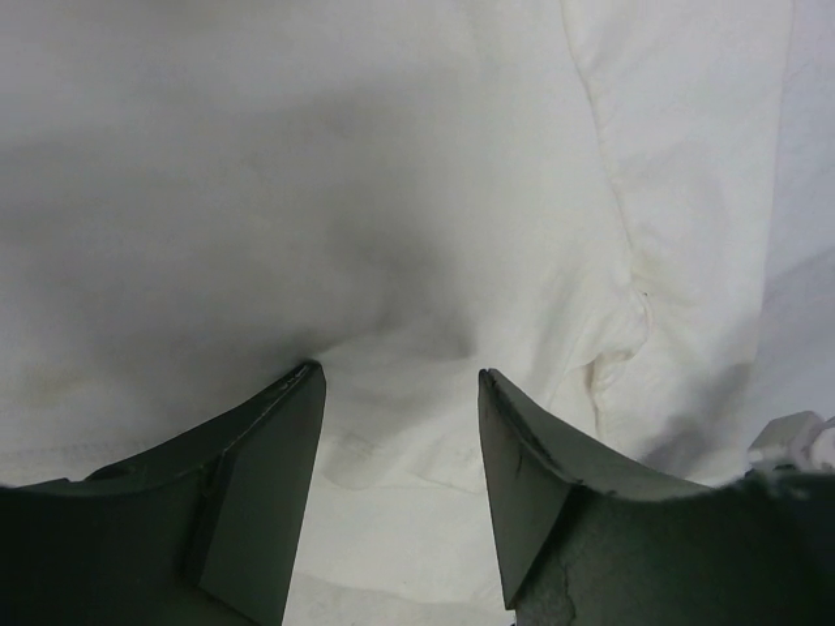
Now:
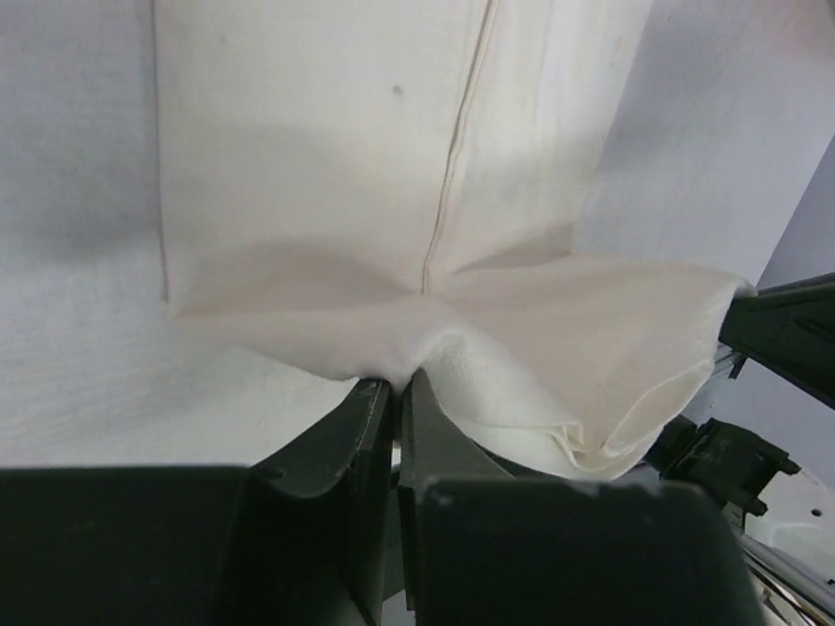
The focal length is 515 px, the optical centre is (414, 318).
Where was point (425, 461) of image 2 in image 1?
on the gripper
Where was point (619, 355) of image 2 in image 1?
out of view
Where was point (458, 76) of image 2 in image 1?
hidden
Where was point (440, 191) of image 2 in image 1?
hidden
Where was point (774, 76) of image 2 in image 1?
out of view
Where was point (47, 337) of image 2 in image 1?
out of view
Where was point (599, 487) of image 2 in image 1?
on the gripper
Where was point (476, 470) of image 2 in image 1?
on the gripper
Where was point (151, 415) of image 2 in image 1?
out of view
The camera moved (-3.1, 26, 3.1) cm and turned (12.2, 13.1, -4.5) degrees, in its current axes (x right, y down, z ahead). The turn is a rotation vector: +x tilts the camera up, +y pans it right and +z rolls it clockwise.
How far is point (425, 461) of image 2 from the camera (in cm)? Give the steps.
Same point in image 1: it moves with the camera, so can't triangulate
Depth by eye ≈ 8.0 cm
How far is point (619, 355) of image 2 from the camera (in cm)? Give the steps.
Same point in image 1: out of view, so can't triangulate
Depth by eye ≈ 20.3 cm
